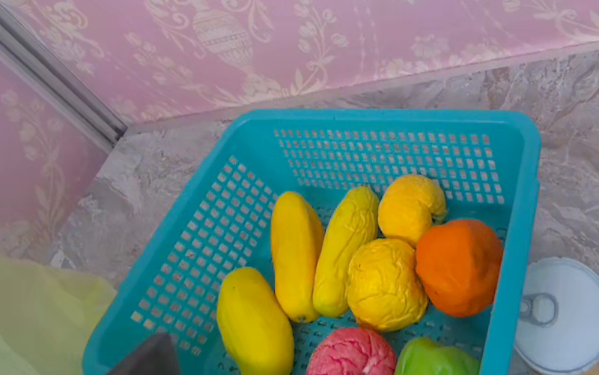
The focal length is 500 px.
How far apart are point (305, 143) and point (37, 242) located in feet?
1.726

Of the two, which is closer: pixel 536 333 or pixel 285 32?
pixel 536 333

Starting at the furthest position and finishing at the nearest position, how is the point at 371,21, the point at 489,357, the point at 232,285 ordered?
the point at 371,21 → the point at 232,285 → the point at 489,357

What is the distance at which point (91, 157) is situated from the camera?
97.3 cm

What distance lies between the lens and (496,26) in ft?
1.840

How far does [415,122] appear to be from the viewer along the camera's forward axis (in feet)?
1.491

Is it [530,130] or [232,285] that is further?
[232,285]

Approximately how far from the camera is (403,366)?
0.383 meters

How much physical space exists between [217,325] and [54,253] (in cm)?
34.8

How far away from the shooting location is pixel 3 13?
82.4 centimetres

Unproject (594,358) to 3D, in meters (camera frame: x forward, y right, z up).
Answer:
(0.318, 0.189, -0.103)

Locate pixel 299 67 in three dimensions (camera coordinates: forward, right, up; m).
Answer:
(0.730, 0.002, 0.161)

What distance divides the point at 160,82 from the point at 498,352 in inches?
27.06

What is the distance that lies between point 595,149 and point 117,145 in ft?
2.458

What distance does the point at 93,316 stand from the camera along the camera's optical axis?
55.9cm

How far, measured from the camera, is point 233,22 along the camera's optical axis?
2.295 feet

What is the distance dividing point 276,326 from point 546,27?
0.418 m

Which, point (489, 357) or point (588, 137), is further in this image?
point (588, 137)

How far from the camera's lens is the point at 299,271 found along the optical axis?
1.681 ft

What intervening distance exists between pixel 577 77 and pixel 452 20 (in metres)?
0.163

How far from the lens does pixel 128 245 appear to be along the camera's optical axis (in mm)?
752

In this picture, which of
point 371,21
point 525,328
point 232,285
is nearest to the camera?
point 525,328

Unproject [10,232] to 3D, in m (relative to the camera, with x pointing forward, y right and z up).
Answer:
(0.876, -0.400, -0.046)
